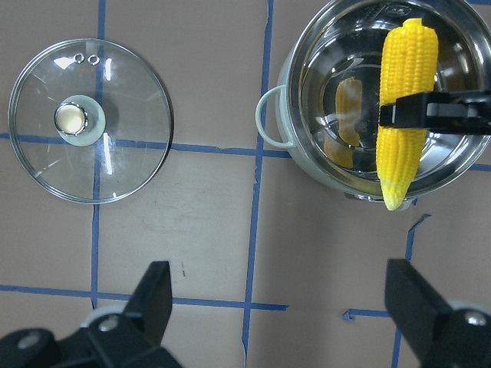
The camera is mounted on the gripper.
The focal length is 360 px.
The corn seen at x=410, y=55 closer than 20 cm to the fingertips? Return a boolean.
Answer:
False
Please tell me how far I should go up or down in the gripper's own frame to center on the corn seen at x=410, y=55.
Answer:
11.7 cm up
